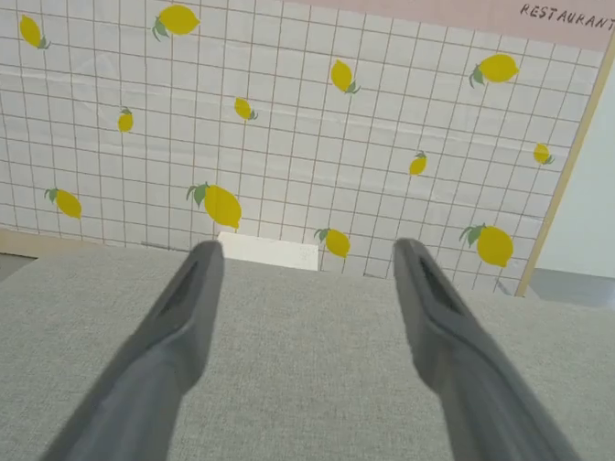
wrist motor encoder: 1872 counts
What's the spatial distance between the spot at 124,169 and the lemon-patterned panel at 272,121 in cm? 32.5
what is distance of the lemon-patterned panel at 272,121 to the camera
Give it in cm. 86.5
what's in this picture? A blurry pair of dark gripper fingers over a grey speckled surface, with a white grid panel printed with yellow lemons behind it.
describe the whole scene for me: A grey, speckled surface fills the foreground, with two out-of-focus gripper fingers reaching in from the bottom. Behind it stands a white panel with a grid pattern and yellow lemons with green leaves, edged in light wood on the right. A pink band along the top has dark lettering at its right end.
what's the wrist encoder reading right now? The wrist motor encoder reads 1872 counts.
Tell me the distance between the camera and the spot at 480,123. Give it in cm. 85.9
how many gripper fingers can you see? Two gripper fingers are visible.
